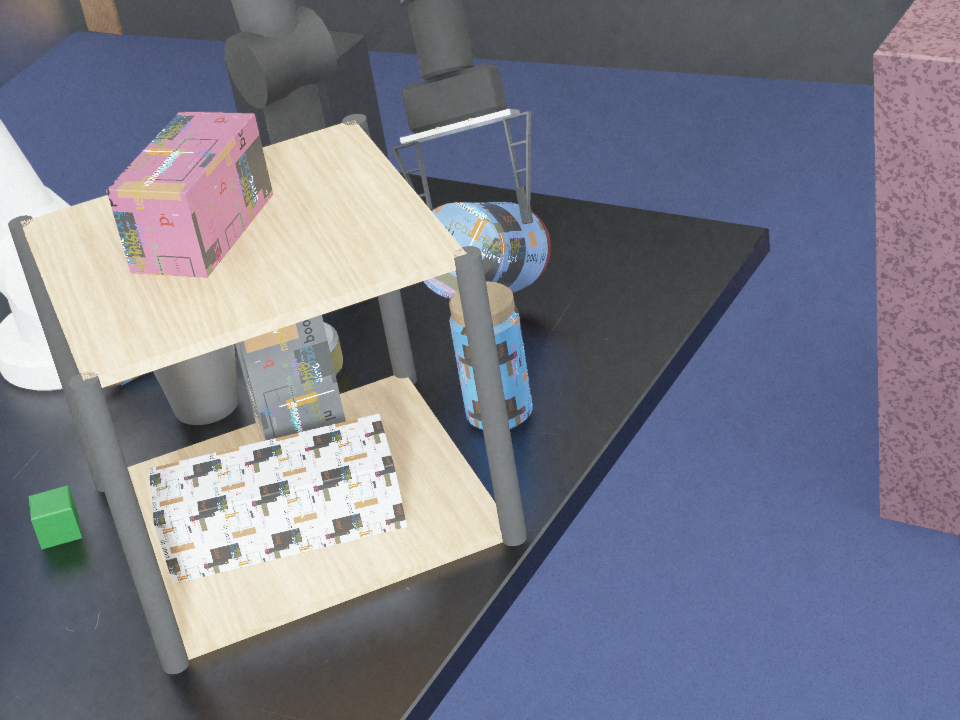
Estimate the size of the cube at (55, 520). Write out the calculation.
True size ≈ 4.7 cm
Edge pixels: (47, 491), (62, 543)
Size in pixels = √((62 - 47)² + (543 - 491)²) = 54 px
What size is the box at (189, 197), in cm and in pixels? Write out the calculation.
True size ≈ 14.9 cm
Edge pixels: (128, 264), (257, 126)
Size in pixels = √((257 - 128)² + (264 - 126)²) = 189 px
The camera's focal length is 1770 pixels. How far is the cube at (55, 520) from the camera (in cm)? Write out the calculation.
Depth = focal length × true size / size in pixels = 1770 × 4.7 / 54 = 154.1 cm
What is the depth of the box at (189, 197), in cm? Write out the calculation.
Depth = focal length × true size / size in pixels = 1770 × 14.9 / 189 = 139.5 cm
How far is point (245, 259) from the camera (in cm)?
134.8
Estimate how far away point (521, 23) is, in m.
4.349
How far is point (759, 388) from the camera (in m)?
3.166
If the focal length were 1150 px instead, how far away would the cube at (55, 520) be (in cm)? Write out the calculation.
Depth = focal length × true size / size in pixels = 1150 × 4.7 / 54 = 100.1 cm
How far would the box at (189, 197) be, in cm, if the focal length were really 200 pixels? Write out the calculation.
Depth = focal length × true size / size in pixels = 200 × 14.9 / 189 = 15.8 cm
